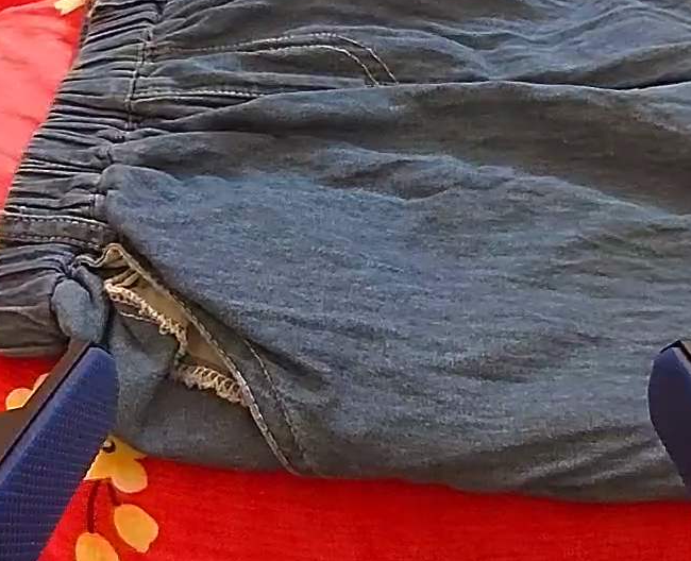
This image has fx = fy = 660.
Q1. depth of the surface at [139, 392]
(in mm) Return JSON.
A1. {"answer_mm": 169}

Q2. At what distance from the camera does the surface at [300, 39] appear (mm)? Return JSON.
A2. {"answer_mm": 242}

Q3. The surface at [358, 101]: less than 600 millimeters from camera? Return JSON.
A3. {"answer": true}

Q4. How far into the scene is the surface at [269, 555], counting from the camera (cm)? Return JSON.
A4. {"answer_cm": 17.0}

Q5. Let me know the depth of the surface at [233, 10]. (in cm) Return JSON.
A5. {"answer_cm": 24.3}

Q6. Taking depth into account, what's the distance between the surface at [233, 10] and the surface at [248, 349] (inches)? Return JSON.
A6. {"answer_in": 5.7}

